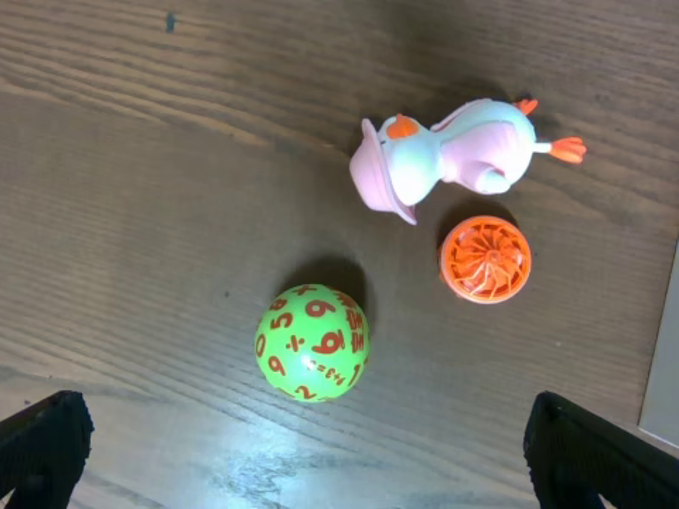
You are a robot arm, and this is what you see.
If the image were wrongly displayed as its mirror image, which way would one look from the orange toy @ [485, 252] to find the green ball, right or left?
right
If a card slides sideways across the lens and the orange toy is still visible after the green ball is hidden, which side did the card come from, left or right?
left
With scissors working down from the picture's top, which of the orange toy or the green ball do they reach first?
the orange toy
